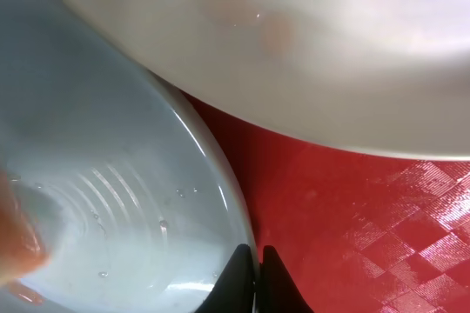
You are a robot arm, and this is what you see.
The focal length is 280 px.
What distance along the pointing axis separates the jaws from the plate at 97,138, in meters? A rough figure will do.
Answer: 0.02 m
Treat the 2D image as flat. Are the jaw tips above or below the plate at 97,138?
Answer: Below
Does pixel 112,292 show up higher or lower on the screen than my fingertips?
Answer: Lower
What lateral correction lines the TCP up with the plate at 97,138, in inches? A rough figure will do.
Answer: Left 2 in
